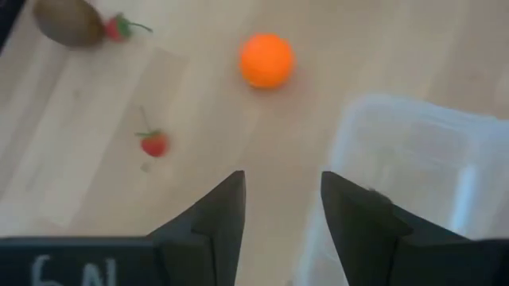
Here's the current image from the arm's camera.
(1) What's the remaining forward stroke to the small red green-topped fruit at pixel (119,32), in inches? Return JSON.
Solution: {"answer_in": 8.3}
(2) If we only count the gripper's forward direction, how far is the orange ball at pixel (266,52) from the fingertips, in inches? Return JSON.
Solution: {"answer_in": 6.1}
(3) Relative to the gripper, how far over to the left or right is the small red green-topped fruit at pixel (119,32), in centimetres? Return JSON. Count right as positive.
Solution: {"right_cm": -15.9}
